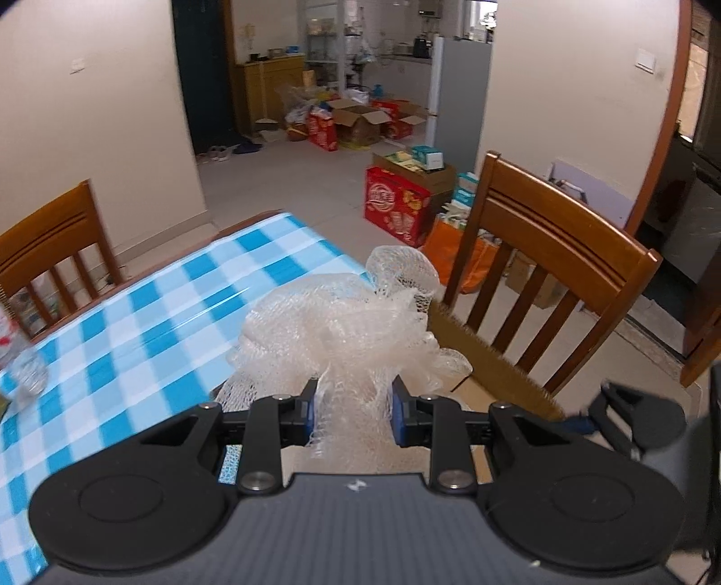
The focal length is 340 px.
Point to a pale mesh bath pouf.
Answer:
[334, 332]

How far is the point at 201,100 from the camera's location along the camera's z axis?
2.947m

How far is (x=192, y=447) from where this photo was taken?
6.8cm

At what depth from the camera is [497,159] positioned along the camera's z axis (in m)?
0.572

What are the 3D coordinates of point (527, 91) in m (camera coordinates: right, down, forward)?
(0.800, -0.991, 1.197)

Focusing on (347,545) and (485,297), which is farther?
(485,297)

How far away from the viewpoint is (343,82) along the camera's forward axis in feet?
10.573

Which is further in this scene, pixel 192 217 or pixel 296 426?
pixel 192 217

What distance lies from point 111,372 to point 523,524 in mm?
508

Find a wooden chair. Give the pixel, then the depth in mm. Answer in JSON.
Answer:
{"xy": [559, 256], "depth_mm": 535}

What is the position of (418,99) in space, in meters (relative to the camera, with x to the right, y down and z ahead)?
(0.791, -2.616, 3.716)

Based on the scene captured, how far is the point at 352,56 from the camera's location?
3335mm

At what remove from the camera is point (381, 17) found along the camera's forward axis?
3.356 meters

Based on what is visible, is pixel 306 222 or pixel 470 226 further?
pixel 306 222

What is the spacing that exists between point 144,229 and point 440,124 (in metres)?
2.000

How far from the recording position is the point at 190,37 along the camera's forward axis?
2408 mm

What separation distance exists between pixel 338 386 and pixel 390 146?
326.1cm

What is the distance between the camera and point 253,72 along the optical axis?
2.801m

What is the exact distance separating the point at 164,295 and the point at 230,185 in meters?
2.248
